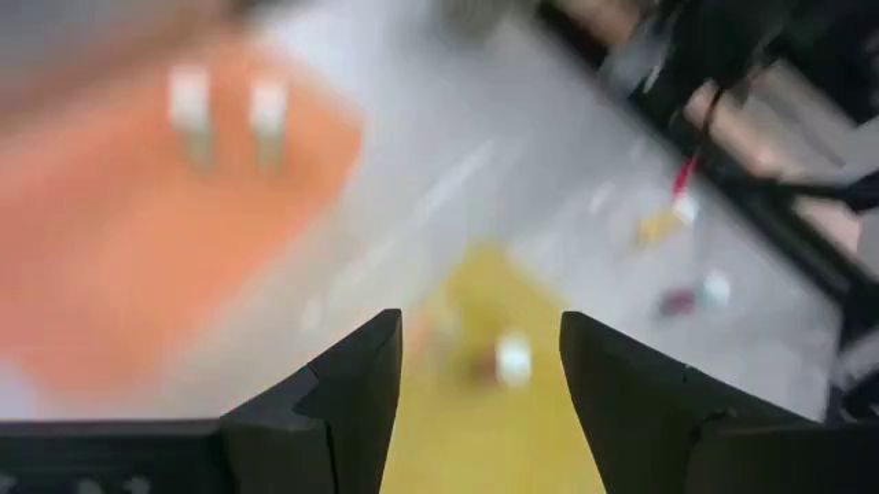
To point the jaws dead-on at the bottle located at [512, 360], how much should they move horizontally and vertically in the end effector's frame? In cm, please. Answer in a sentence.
It's 4.0 centimetres right and 13.2 centimetres down.
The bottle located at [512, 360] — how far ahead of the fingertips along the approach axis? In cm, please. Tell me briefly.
Roughly 18.5 centimetres ahead of the tips.
